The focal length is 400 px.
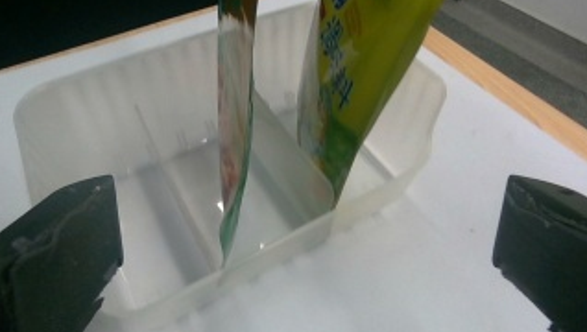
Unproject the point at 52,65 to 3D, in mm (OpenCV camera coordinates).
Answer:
(-242, -101, 389)

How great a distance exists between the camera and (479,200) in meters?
0.308

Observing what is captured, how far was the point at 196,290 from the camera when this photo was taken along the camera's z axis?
0.682 feet

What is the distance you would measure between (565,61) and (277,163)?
1602mm

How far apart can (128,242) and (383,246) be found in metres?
0.176

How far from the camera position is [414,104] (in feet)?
0.909

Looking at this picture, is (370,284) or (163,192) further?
(163,192)

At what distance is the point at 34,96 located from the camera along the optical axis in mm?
228

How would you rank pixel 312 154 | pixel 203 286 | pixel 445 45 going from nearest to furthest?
pixel 203 286 → pixel 312 154 → pixel 445 45

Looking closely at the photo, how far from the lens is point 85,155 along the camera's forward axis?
27.5cm

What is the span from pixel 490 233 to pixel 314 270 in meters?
0.129

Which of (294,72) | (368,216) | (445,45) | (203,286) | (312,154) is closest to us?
(203,286)

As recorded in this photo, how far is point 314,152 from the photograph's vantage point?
24.3 cm

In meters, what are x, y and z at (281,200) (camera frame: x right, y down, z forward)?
(-0.009, 0.026, 0.301)

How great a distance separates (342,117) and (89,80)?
0.162m

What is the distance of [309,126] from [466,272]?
0.465ft

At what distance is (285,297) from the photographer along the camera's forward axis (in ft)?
0.829

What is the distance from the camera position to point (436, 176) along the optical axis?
32.1 centimetres

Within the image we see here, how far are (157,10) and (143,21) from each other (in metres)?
0.057

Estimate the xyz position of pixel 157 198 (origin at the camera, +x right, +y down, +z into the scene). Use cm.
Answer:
(-10.1, 2.4, 29.5)

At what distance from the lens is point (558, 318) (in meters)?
0.075

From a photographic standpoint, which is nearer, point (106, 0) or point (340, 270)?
point (340, 270)

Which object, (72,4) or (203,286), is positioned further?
(72,4)
